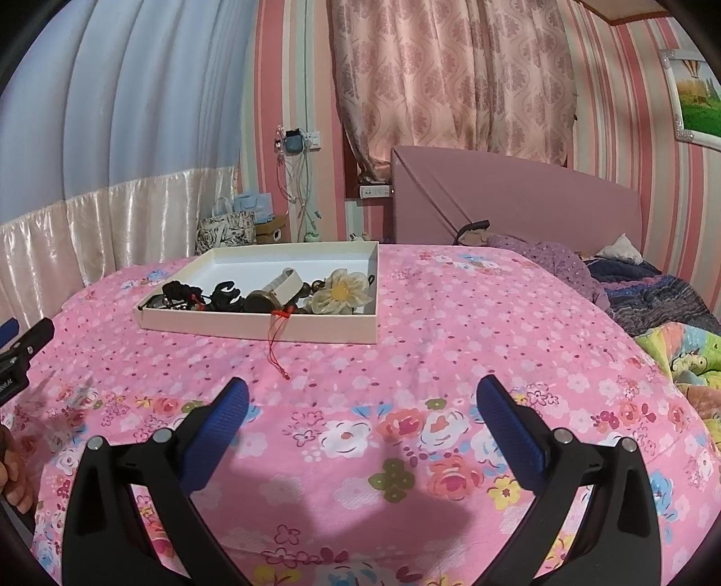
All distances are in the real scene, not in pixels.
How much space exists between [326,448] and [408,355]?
120mm

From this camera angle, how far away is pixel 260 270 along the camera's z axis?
0.46 meters

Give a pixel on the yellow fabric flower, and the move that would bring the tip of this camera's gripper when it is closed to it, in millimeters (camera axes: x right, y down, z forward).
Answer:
[342, 288], offset (-22, -45, 175)

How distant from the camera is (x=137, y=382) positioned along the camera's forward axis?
20.4 cm

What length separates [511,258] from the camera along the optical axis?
1.617 feet

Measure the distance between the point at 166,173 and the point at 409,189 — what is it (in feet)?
3.28

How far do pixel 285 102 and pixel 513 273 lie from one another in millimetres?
1287

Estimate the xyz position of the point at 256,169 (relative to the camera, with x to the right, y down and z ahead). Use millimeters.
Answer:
(-529, -640, 1229)

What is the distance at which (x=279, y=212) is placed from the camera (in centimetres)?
132.8

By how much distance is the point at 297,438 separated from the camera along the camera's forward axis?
6.75 inches

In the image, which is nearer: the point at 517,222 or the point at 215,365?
the point at 215,365

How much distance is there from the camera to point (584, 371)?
0.20 metres

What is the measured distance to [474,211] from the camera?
1.22m

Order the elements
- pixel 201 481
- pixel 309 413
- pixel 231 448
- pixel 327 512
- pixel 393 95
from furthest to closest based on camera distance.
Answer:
pixel 393 95 → pixel 309 413 → pixel 231 448 → pixel 327 512 → pixel 201 481

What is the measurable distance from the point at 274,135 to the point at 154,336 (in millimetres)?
1225

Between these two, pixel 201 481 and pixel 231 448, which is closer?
pixel 201 481

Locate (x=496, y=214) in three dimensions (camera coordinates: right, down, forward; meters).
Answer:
(0.672, -0.405, 1.225)

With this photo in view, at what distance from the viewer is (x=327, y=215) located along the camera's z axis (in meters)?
1.34
